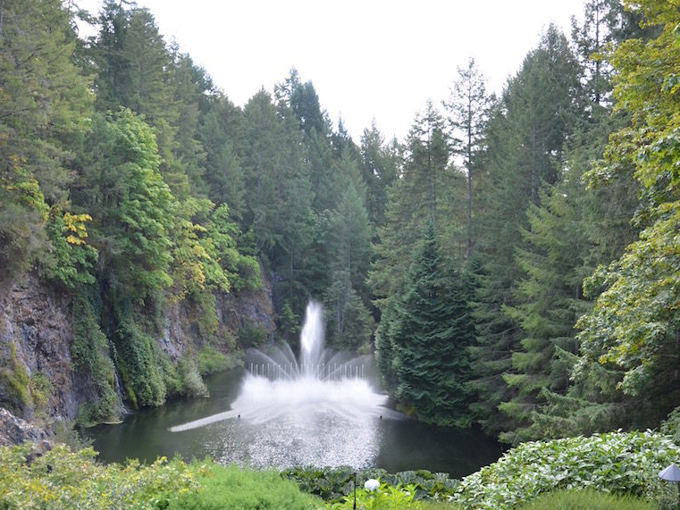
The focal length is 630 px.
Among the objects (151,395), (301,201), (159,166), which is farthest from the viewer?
(301,201)

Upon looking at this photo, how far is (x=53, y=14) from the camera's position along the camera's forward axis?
23.1 metres

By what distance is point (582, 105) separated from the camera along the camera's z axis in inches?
1213

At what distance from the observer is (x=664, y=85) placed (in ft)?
29.0

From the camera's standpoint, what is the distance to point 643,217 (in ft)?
38.0

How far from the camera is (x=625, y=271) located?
10649 millimetres

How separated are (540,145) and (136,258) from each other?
1928cm

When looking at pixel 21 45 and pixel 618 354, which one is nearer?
pixel 618 354

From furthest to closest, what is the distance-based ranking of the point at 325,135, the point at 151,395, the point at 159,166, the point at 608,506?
the point at 325,135 > the point at 159,166 > the point at 151,395 > the point at 608,506

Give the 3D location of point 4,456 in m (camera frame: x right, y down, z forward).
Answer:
(-4.93, 2.96, 9.06)

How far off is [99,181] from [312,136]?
123ft

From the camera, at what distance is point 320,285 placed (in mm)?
49150

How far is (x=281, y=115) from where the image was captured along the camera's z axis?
5955 cm

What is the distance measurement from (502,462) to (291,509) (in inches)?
133

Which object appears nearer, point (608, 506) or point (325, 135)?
point (608, 506)

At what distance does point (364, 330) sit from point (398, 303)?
15542 millimetres

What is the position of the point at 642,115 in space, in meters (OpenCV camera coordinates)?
(5.09, -2.35, 10.91)

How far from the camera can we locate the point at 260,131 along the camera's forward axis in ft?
166

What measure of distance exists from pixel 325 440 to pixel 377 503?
13.8m

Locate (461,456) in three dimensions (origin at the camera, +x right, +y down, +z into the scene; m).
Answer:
(4.06, 6.77, 21.36)

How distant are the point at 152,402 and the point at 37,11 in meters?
15.6

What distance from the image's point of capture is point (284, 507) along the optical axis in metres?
7.94

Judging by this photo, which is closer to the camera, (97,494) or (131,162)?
(97,494)
